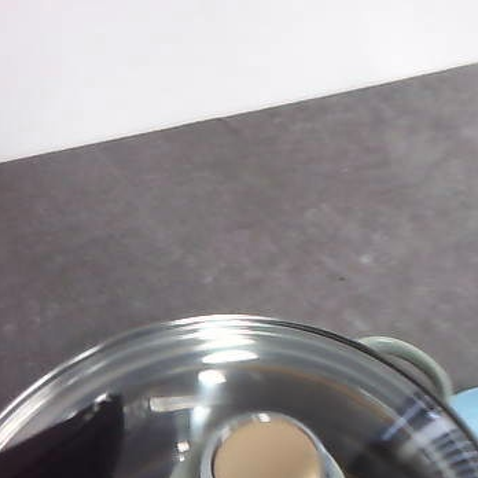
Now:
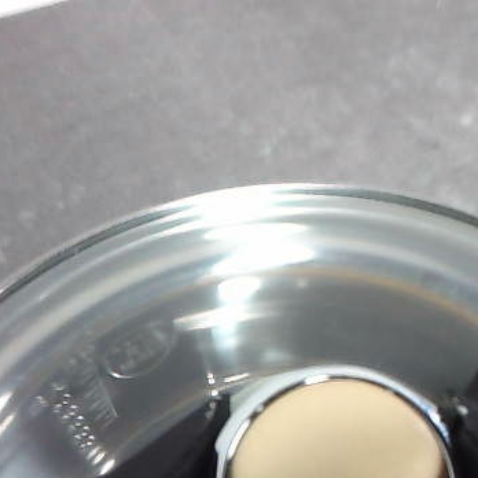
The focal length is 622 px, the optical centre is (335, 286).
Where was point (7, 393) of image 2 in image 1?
hidden
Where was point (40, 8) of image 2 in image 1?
[22, 161]
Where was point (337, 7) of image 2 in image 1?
[266, 170]
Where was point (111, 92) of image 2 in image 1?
[82, 231]
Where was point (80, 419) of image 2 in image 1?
hidden
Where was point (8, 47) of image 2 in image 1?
out of view
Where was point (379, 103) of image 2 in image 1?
[298, 245]
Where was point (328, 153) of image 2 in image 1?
[258, 282]
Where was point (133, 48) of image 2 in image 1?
[101, 196]
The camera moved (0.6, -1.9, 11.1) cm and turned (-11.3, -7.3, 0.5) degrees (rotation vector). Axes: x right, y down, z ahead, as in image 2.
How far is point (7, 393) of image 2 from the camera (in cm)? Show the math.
Same point in image 1: hidden, so can't triangulate
Depth: about 16.1 cm
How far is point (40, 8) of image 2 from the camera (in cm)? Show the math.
Same point in image 1: (22, 161)
Lens distortion: small
Without the rotation = (22, 161) rotated by (11.3, 7.3, -0.5) degrees = (99, 40)
Disparity in x = 99 - 40 = 59 px
Pixels from centre = 99 - 335 = -236 px
Depth = (focal length * move right - pixels from centre * move ahead) / disparity = (622 * 0.6 - (-236) * 11.1) / 59 = (373.2 - (-2619.6)) / 59 = 2992.8 / 59 = 50.7 cm
